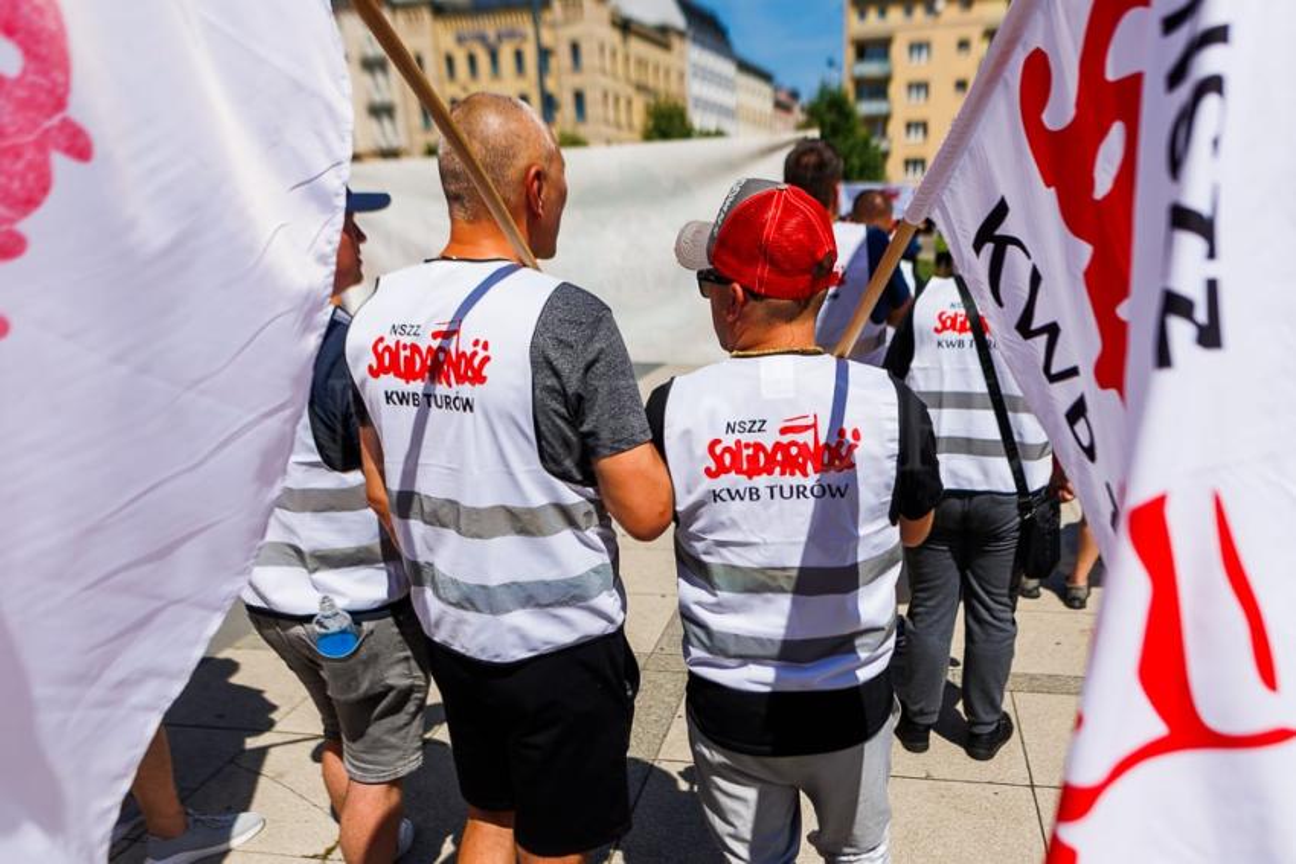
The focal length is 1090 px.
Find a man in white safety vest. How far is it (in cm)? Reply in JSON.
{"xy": [964, 523], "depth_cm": 269.4}
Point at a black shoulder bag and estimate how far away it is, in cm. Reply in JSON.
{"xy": [1028, 502], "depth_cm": 252.5}
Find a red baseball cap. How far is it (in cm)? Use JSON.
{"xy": [764, 241], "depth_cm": 172.1}
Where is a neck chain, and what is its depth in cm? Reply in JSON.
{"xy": [778, 351], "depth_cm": 176.5}
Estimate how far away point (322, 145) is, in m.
1.37
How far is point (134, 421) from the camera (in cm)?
122.3
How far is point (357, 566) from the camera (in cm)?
217.0
